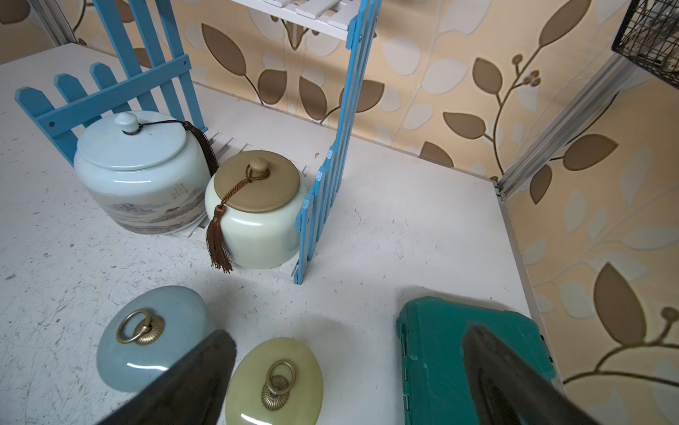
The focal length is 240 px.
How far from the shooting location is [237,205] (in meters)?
0.258

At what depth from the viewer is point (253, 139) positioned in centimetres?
52.0

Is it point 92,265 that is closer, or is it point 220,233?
point 220,233

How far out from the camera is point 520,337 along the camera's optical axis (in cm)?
31.2

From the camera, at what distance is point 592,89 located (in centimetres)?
44.7

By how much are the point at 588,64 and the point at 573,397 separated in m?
0.535

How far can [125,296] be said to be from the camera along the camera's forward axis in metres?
0.296

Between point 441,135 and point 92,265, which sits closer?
point 92,265

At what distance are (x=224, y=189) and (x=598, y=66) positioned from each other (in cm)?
66.5

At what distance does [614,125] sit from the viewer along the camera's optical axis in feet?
1.305

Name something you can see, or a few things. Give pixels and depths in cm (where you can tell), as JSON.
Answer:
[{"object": "pale blue jar", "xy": [140, 172], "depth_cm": 25.7}, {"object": "grey-blue canister", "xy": [146, 338], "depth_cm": 19.7}, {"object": "brown tassel", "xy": [218, 241], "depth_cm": 27.3}, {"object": "teal tool case", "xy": [459, 349]}]

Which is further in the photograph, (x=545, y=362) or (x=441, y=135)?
(x=441, y=135)

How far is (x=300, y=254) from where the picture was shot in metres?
0.286

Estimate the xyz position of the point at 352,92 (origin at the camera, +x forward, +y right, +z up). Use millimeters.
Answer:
(269, 8, 121)

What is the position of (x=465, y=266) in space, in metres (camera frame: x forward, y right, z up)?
(0.431, 0.219, -0.100)

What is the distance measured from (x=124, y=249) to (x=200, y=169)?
0.507 ft

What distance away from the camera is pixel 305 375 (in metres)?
0.208

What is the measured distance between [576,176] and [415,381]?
46.0cm
